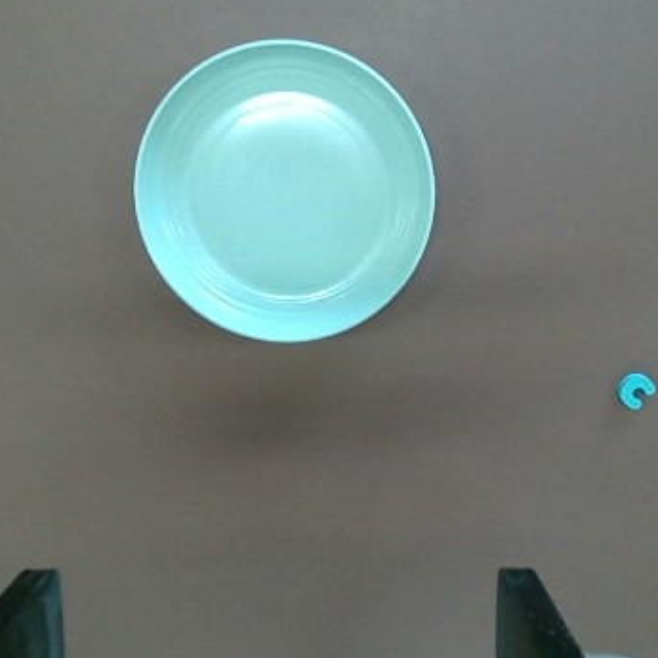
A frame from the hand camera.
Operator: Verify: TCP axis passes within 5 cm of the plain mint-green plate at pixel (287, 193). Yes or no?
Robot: no
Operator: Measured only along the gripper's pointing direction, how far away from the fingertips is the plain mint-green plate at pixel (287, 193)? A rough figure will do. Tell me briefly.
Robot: 35 cm.
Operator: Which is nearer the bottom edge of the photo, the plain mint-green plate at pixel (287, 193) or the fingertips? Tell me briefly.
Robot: The fingertips are nearer the bottom of the photo than the plain mint-green plate at pixel (287, 193).
